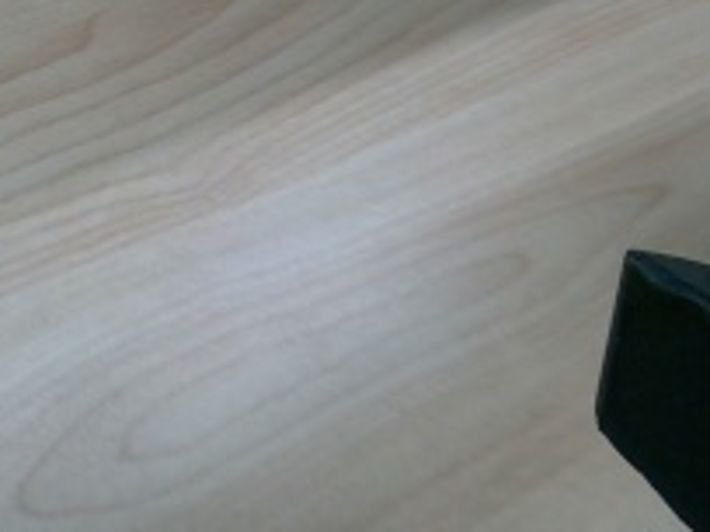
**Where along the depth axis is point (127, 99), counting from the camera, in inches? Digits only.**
8.2

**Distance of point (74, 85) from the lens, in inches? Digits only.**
8.2

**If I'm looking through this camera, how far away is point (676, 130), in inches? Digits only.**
9.3

